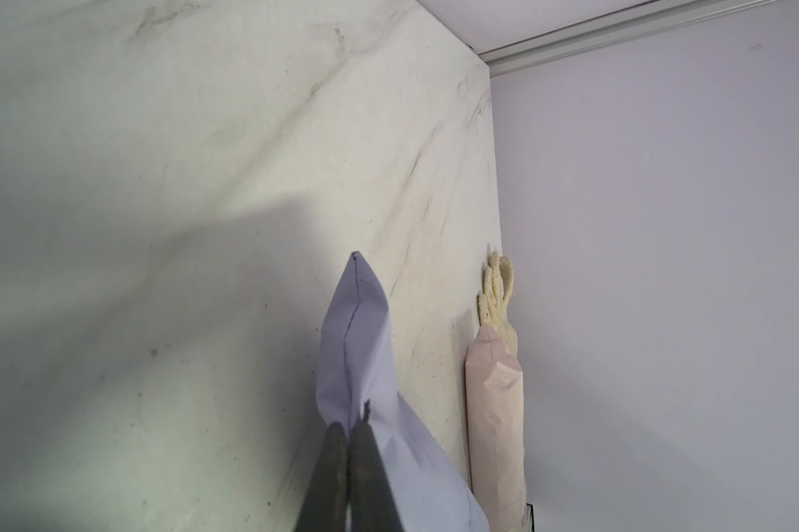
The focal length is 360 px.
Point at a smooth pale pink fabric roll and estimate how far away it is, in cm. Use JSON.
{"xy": [492, 365], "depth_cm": 31.3}
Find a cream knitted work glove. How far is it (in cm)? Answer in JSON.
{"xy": [499, 275], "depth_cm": 46.8}
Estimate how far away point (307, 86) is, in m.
0.162
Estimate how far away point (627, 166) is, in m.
0.499
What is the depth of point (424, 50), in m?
0.292
